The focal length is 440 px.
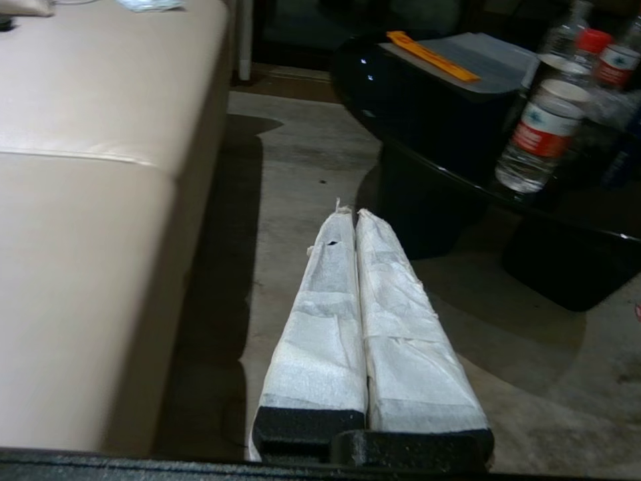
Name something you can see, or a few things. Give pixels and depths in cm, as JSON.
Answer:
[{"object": "sofa", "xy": [19, 201], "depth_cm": 45.4}, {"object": "round black table", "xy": [619, 220], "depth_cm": 61.3}]

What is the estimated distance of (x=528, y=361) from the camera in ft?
3.114

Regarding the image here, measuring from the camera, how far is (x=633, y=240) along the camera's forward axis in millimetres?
580

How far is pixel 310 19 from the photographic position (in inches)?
73.41

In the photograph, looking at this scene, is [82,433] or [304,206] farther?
[304,206]

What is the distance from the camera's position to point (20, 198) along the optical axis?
459 mm

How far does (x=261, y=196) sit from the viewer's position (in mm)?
1252

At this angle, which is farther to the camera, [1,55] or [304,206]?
[304,206]

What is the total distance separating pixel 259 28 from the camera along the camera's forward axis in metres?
1.883

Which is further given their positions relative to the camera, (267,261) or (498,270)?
(498,270)

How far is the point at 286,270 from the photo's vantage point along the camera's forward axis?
1.043 m

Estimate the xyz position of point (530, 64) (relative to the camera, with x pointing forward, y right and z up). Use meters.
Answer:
(1.110, 0.532, 0.446)

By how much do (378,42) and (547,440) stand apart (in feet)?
3.081

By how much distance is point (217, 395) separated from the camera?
77.8 centimetres

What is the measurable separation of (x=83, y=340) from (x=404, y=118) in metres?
0.613

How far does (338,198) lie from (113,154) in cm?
81.6

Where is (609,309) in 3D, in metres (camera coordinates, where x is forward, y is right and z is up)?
(1.118, 0.744, -0.179)

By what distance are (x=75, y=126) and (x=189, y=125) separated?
15.5 centimetres
